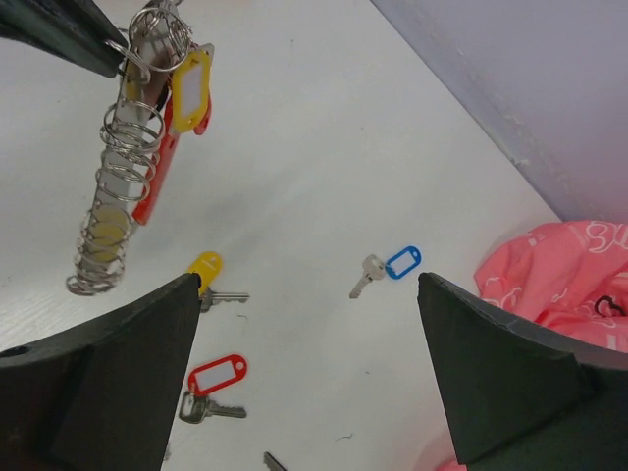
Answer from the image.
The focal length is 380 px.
If the robot picked up the red-tagged key at [217, 375], which way would it have to carry it in the image to reach the yellow tag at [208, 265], down or up?
up

Answer up or down. In the frame, which way is the silver key at [374, 267] from the red-tagged key at [217, 375]?
up

Would a 50 mm gap between the fingers be too small for the red-tagged key at [217, 375]?
no

what sideways direction should the red-tagged key at [217, 375] move in to be centred in the image horizontally?
right

Is the silver key at [374, 267] found to the left or right of the yellow tag in this wrist-cam image?
right

